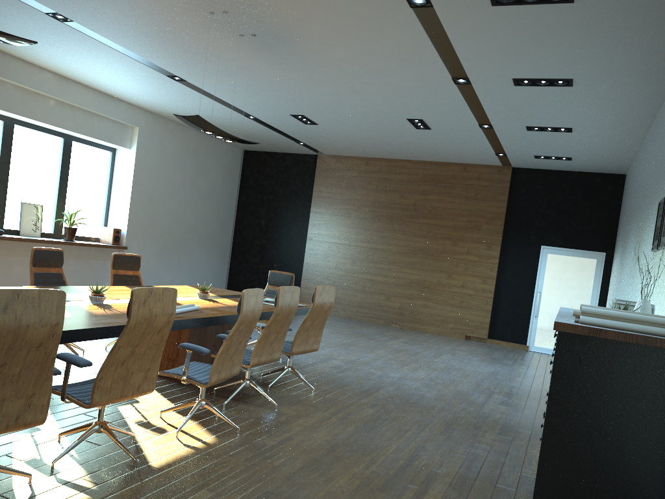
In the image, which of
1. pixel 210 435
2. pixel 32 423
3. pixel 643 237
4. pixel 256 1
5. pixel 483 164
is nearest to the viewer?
pixel 32 423

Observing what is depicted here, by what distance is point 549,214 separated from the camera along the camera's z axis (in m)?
11.7

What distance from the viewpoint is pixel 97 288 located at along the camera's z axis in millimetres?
4869

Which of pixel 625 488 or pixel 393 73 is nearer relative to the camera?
pixel 625 488

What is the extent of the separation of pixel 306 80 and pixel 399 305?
627 cm

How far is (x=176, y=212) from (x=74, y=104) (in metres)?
3.31

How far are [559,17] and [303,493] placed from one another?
4353mm

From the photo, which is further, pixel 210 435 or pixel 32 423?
pixel 210 435

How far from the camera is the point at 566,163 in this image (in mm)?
10873

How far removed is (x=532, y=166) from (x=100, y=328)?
32.5ft

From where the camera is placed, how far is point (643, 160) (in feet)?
26.7

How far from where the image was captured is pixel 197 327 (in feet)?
15.4

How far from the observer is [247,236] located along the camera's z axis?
1437 centimetres

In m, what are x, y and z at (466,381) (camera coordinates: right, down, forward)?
(1.79, 1.41, 7.66)

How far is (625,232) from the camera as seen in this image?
9407mm

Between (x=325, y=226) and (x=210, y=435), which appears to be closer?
(x=210, y=435)

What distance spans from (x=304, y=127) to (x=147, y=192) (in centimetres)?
344

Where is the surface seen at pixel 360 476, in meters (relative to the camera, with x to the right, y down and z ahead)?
(0.19, 1.35, 3.88)

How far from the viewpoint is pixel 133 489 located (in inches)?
128

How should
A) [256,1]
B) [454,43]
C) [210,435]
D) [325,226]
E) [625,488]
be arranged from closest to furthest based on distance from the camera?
[625,488] → [210,435] → [256,1] → [454,43] → [325,226]

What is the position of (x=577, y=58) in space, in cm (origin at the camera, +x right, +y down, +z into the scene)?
(245, -217, 576)

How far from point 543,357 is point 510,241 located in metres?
2.49

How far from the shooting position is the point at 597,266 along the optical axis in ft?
37.2
